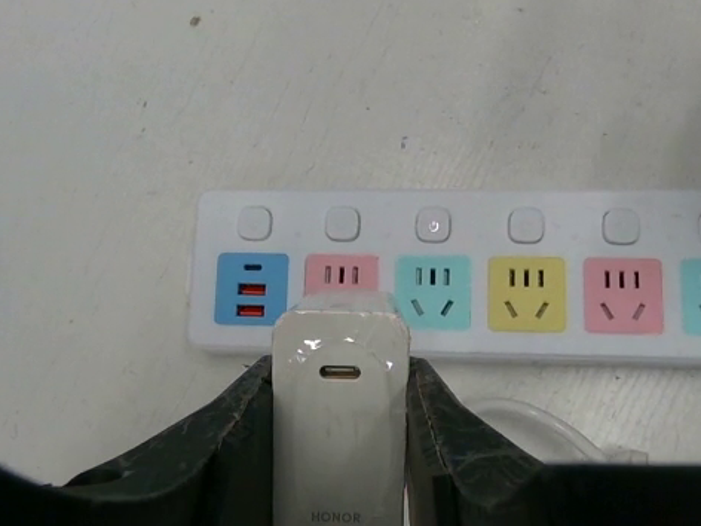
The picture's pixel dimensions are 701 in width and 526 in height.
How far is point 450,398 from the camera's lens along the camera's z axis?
0.109 metres

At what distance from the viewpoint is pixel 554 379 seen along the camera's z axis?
0.908 feet

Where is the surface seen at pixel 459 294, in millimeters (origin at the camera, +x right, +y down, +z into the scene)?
(49, 15, 261)

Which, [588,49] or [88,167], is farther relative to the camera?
[88,167]

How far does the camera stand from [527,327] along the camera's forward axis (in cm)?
25.5

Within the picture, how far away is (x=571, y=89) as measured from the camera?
307 mm

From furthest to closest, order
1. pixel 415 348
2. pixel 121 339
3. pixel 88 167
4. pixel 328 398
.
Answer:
pixel 88 167 → pixel 121 339 → pixel 415 348 → pixel 328 398

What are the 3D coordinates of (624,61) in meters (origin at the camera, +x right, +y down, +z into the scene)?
(0.143, -0.105, 0.307)

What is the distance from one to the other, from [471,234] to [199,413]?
188 mm

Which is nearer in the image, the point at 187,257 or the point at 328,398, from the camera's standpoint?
the point at 328,398

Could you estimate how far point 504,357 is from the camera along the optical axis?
255mm

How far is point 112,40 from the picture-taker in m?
0.347

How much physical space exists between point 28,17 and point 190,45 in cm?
10.4

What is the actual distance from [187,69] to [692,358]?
297 millimetres

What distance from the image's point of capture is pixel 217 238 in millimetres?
281

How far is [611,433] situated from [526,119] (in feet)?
0.535

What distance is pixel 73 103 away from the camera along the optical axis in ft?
1.121

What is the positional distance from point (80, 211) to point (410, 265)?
0.188m

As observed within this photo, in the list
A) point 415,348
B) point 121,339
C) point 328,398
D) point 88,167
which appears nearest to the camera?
point 328,398

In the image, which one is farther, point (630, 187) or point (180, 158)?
point (180, 158)

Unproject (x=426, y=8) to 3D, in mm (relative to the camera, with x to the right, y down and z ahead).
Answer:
(42, -139, 327)

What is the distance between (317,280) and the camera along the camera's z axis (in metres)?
0.271

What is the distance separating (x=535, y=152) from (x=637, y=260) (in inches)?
3.14
